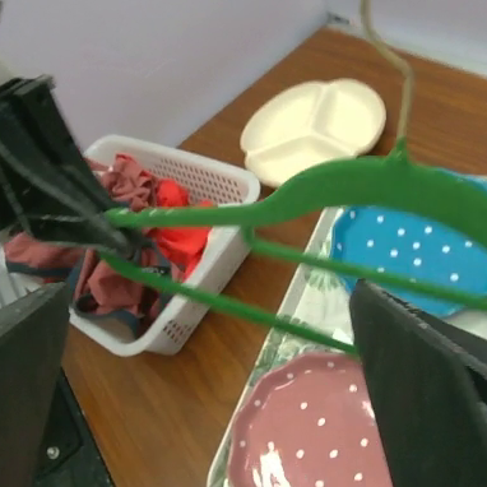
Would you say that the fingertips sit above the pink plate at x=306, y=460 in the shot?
Yes.
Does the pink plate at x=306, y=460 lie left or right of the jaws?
Right, that's it.
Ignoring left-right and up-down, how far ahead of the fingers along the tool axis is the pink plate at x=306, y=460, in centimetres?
Around 5.3 centimetres forward.
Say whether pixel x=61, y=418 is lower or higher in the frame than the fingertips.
Pixel x=61, y=418 is lower in the frame.
